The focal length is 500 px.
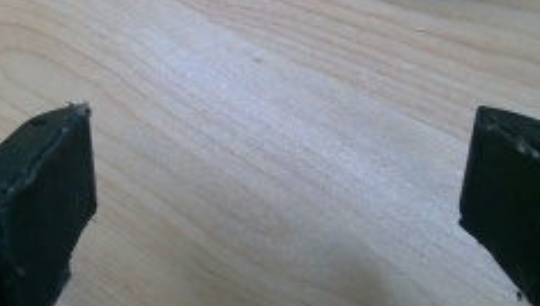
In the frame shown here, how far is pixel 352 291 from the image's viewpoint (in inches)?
5.01

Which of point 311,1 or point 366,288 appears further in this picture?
point 311,1

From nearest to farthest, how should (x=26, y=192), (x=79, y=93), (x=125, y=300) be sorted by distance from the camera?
(x=26, y=192), (x=125, y=300), (x=79, y=93)

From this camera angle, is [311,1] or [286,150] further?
[311,1]

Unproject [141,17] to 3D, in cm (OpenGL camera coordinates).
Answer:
(-4.1, 4.3, -15.5)

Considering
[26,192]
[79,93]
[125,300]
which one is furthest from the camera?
[79,93]

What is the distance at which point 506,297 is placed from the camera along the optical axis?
12.9cm

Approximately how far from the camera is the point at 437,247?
0.133 metres

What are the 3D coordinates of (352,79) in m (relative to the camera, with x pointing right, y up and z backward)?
(0.024, 0.022, -0.150)

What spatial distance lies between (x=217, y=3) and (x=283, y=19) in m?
0.022

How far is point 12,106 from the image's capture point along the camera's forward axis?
0.461 ft

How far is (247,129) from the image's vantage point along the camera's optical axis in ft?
0.465

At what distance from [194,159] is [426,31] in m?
0.083

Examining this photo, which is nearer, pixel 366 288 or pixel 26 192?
pixel 26 192

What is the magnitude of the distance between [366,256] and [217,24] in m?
0.082

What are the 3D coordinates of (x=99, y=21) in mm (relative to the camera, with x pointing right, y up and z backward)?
(-54, 42, -153)

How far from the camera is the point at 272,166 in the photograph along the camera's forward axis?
5.44 inches

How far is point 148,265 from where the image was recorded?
4.97 inches

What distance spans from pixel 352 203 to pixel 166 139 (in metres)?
0.054

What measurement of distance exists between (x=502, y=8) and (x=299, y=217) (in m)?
0.097

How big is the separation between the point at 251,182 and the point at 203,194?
13 millimetres

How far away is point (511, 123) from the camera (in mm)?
89

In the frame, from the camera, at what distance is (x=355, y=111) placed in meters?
0.146
